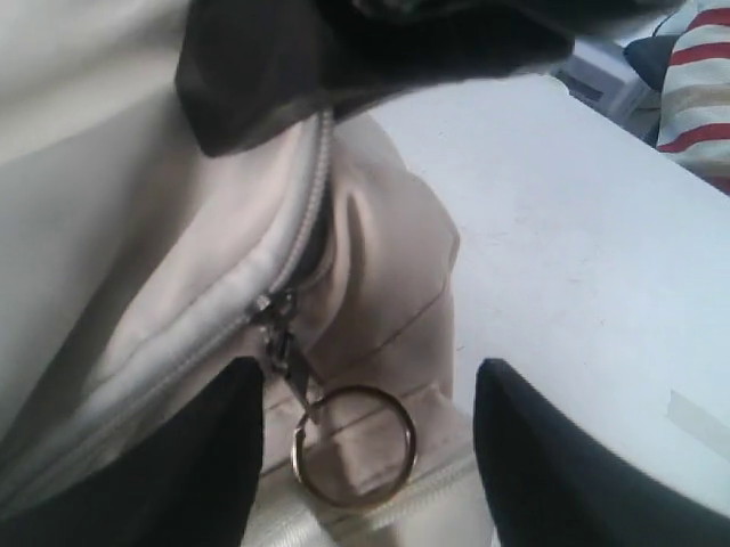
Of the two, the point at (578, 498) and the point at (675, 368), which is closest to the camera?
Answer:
point at (578, 498)
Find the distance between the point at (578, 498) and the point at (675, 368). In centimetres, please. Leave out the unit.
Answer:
30.5
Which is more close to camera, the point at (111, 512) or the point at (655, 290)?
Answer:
point at (111, 512)
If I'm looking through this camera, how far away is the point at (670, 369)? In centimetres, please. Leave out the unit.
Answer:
32.7
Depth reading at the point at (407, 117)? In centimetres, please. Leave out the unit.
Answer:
41.0
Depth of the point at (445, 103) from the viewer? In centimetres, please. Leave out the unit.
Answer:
43.1
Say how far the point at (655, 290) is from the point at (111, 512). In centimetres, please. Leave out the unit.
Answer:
36.7
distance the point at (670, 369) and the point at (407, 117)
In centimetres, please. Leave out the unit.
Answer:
23.5
